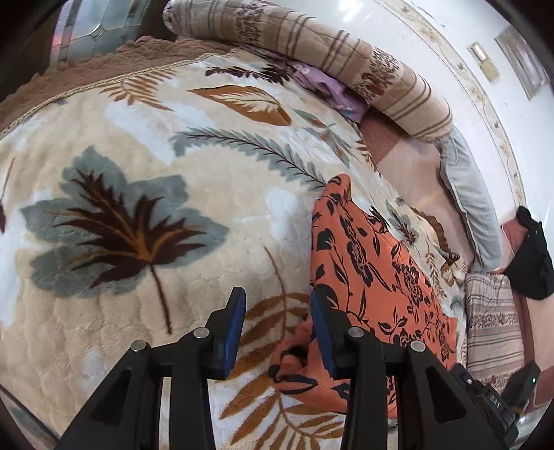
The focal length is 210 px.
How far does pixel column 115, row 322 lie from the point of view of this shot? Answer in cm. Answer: ~9.0 centimeters
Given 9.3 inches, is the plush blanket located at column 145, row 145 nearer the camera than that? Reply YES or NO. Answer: YES
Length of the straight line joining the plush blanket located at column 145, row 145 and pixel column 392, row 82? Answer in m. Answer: ~0.438 meters
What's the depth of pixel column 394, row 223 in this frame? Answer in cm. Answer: ~40.9 centimeters
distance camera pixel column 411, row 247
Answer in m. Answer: ~0.415 meters
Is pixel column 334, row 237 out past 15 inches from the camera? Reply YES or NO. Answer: NO
